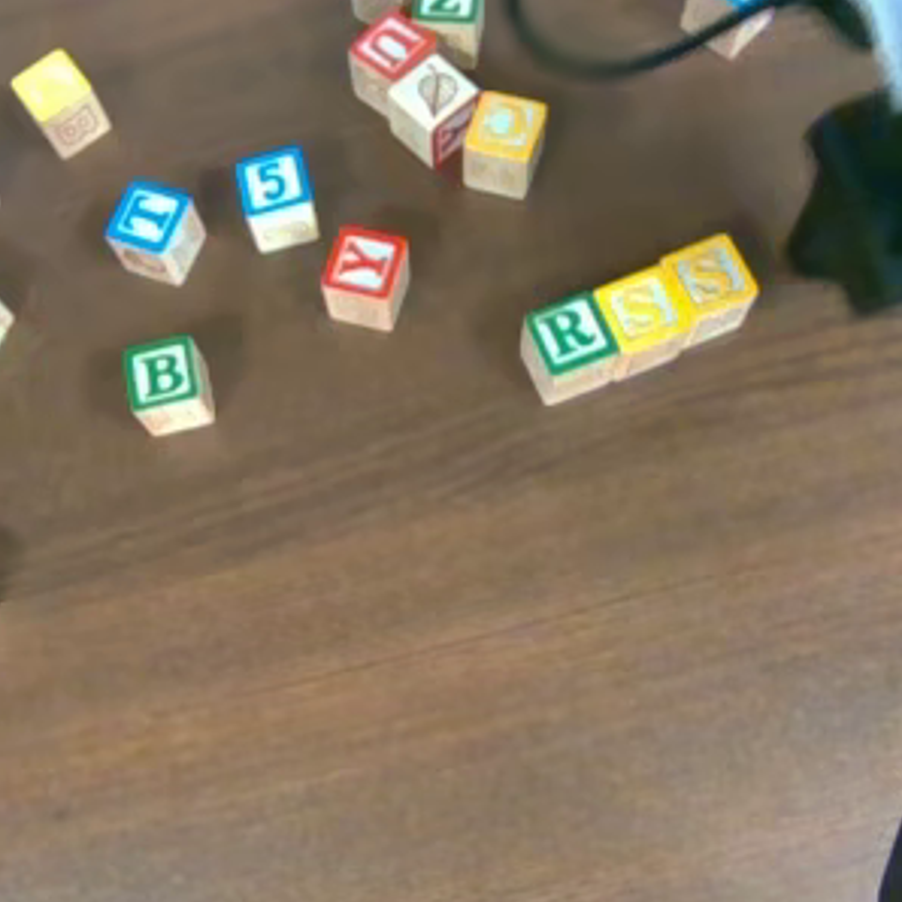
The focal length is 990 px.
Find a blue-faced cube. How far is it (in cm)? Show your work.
Pixel: (273, 177)
Edges: (267, 156), (290, 247)
Apparent size = sqrt((290 - 267)^2 + (247 - 156)^2) = 94 px
Real size ≈ 4.0 cm
Depth = focal length * real size / apparent size = 990 * 4.0 / 94 = 42.1 cm
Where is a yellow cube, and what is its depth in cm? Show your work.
Pixel: (712, 270)
Edges: (695, 246), (729, 331)
Apparent size = sqrt((729 - 695)^2 + (331 - 246)^2) = 92 px
Real size ≈ 3.7 cm
Depth = focal length * real size / apparent size = 990 * 3.7 / 92 = 39.8 cm
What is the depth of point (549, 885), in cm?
37.6
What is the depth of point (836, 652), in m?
0.383
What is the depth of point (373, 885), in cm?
38.4
